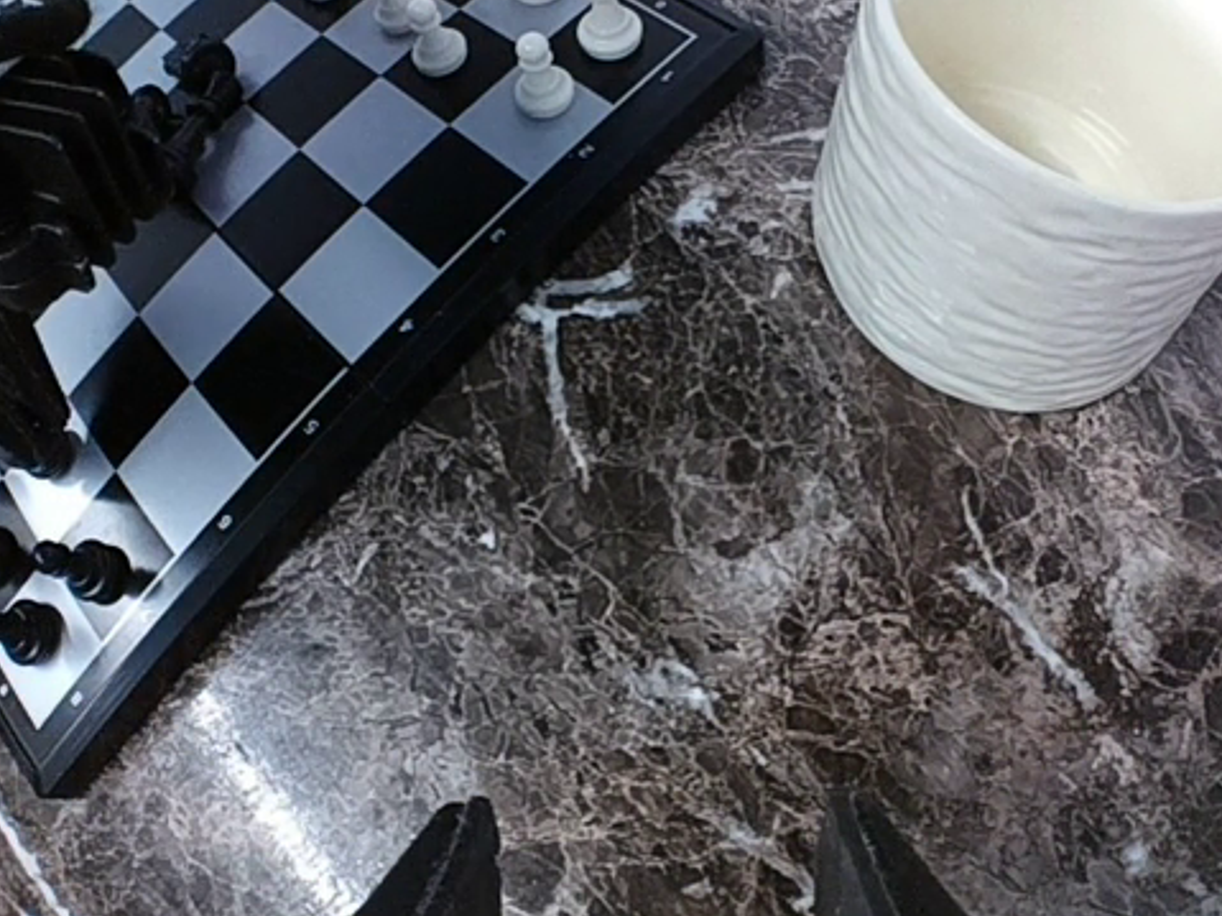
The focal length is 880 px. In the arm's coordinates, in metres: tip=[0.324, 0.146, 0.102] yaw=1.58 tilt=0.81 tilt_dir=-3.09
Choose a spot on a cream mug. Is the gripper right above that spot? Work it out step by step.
Cream mug: pixel (1067, 131)
Where the gripper would land: (681, 784)
Error right in the picture ≈ 0.100 m
Error up in the picture ≈ 0.146 m
Picture right, in the arm's axes = (cos(yaw), sin(yaw)) = (cos(1.58), sin(1.58)) = (-0.009, 1.000)
Picture up, in the arm's axes = (-sin(yaw), cos(yaw)) = (-1.000, -0.009)
Move = error right · picture right + error up · picture up = 0.100 · (-0.009, 1.000) + 0.146 · (-1.000, -0.009) = (-0.147, 0.099) m
Target = tip + move = (0.324, 0.146) + (-0.147, 0.099) = (0.177, 0.245) m
Distance to move = √((-0.147)² + 0.099²) = 0.177 m
Lined up (within 0.02 m)? 0.177 ≥ 0.02, so no
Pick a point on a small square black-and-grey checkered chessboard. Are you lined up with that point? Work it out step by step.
Small square black-and-grey checkered chessboard: pixel (376, 213)
Where the gripper would land: (681, 784)
Error right in the picture ≈ -0.076 m
Error up in the picture ≈ 0.138 m
Picture right, in the arm's axes = (cos(yaw), sin(yaw)) = (cos(1.58), sin(1.58)) = (-0.009, 1.000)
Picture up, in the arm's axes = (-sin(yaw), cos(yaw)) = (-1.000, -0.009)
Move = error right · picture right + error up · picture up = -0.076 · (-0.009, 1.000) + 0.138 · (-1.000, -0.009) = (-0.137, -0.077) m
Target = tip + move = (0.324, 0.146) + (-0.137, -0.077) = (0.187, 0.069) m
Distance to move = √((-0.137)² + (-0.077)²) = 0.157 m
Lined up (within 0.02 m)? 0.157 ≥ 0.02, so no
